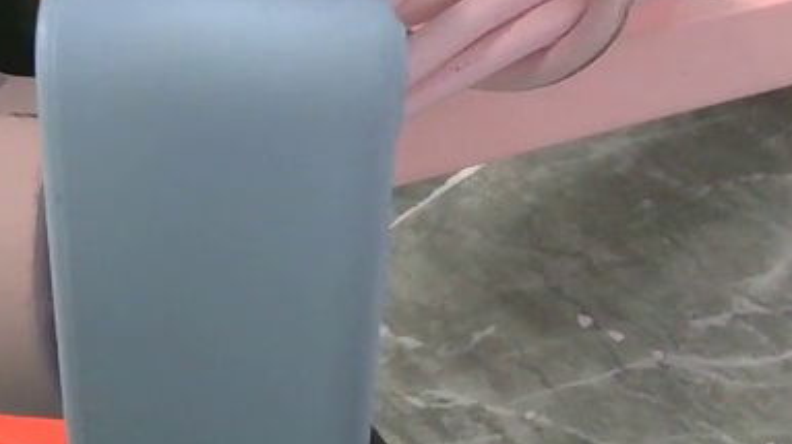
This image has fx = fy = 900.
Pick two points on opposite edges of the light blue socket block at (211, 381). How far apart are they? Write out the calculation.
True size ≈ 2.7 cm
Edge pixels: (63, 381), (371, 381)
Apparent size = 371 - 63 = 308 px
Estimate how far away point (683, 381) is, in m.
0.269
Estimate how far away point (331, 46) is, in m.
0.065
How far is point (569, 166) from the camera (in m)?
0.309
